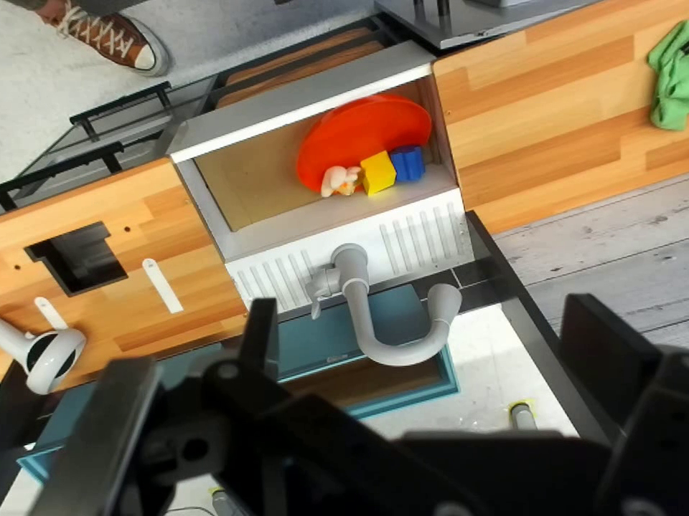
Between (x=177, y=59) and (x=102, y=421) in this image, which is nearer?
(x=102, y=421)

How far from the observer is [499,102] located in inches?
25.09

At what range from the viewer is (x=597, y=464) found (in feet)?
0.293

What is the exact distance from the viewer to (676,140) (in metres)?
0.685

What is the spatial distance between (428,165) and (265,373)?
2.139 feet

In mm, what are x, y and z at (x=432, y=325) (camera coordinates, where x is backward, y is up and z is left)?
(-614, -78, -102)

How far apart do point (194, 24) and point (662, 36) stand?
0.866m

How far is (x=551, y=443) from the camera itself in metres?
0.096

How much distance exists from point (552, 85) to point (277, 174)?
371 millimetres

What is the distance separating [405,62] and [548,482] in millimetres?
640

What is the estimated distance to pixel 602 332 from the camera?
0.141 meters

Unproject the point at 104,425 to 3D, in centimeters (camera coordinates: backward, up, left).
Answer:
(-9.5, -3.0, 4.4)

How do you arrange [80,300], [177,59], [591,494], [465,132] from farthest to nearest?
[177,59], [80,300], [465,132], [591,494]

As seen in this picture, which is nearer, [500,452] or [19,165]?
[500,452]

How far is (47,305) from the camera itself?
736 millimetres

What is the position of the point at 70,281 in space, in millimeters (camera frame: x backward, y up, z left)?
(-726, -32, 381)

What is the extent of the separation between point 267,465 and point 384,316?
0.594m

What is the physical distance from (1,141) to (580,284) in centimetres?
123.4

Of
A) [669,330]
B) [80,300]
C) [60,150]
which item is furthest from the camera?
[60,150]

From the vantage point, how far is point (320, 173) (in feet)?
2.409

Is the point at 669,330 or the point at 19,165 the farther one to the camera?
the point at 19,165

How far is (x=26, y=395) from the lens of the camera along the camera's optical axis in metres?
0.737

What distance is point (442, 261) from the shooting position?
745 millimetres
